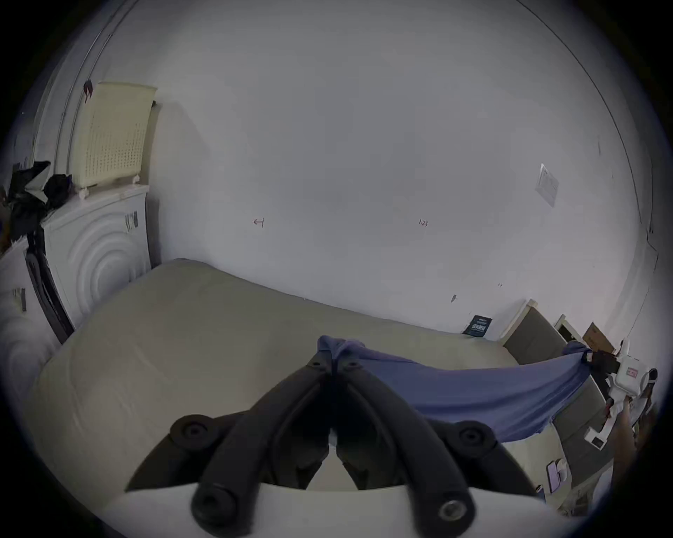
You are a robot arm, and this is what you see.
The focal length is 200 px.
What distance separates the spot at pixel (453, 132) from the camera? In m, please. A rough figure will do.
Roughly 0.57m.
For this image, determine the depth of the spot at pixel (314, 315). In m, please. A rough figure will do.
Its depth is about 0.78m.
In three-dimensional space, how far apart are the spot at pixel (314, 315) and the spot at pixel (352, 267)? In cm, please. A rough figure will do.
I get 25cm.
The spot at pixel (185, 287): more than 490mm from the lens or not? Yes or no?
yes
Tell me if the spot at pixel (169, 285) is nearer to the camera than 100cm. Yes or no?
yes
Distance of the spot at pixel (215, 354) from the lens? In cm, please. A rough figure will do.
I'd estimate 47cm.
